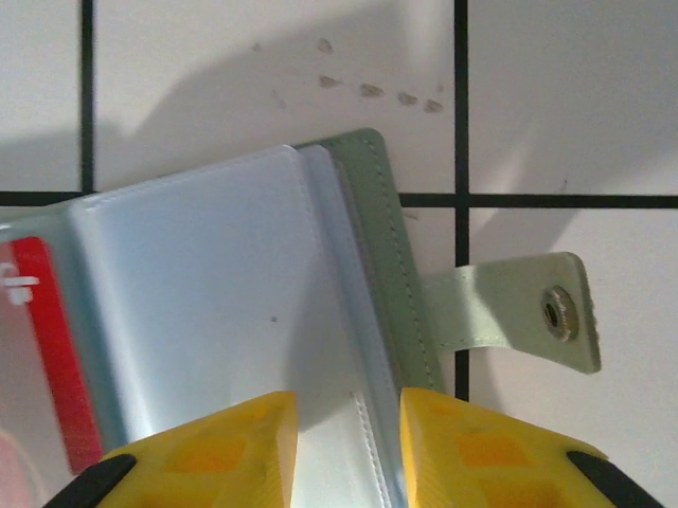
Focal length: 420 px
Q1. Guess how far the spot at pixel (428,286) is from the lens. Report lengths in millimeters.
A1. 113 mm.

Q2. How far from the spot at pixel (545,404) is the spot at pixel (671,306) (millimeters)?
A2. Around 45 mm, point to point.

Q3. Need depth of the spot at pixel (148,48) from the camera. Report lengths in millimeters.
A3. I'd say 110 mm.

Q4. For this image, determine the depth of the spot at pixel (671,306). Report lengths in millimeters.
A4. Maybe 116 mm.

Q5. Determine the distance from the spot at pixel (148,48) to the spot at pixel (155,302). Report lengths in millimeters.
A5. I get 67 mm.

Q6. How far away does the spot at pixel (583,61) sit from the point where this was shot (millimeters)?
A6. That's 115 mm.

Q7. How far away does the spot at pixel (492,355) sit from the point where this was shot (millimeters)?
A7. About 114 mm from the camera.

